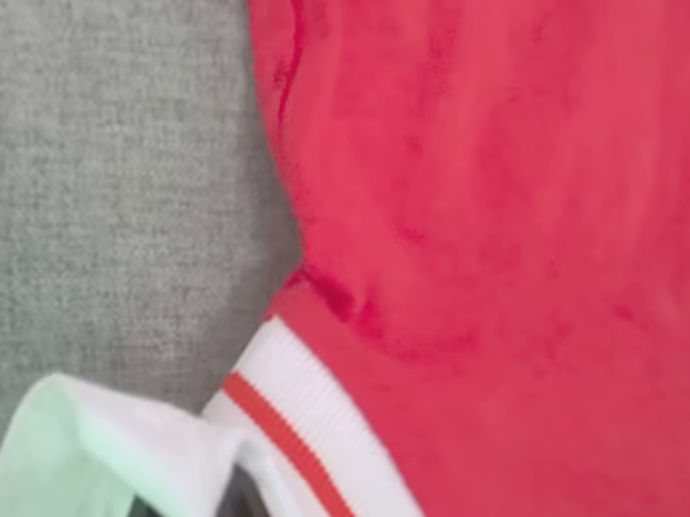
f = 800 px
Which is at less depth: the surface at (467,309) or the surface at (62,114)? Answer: surface at (62,114)
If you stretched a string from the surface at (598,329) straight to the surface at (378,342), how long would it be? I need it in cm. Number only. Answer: 4.9
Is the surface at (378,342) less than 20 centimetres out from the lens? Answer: yep
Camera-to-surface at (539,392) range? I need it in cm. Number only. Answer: 15.1
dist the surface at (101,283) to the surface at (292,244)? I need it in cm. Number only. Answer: 3.2
